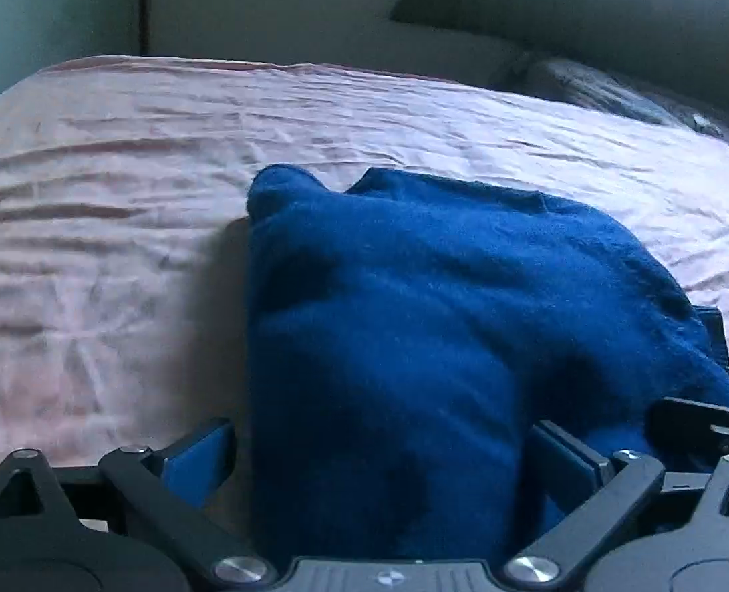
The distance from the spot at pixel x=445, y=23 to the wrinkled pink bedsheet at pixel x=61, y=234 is 130 cm.
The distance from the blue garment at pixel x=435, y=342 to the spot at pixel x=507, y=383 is 3 cm.
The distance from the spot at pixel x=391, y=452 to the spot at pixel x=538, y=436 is 5 cm.
